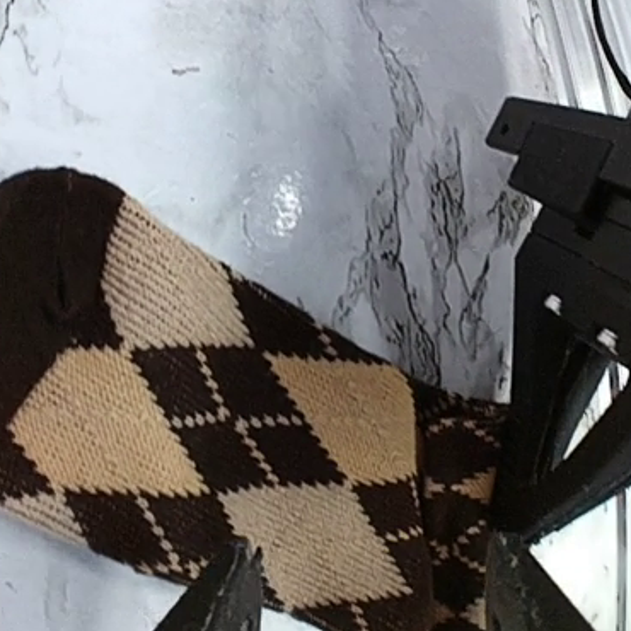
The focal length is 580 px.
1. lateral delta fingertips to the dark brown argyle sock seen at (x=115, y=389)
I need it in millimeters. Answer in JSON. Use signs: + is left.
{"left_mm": 55}
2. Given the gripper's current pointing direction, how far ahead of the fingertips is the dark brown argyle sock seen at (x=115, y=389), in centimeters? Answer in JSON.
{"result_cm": 3.0}
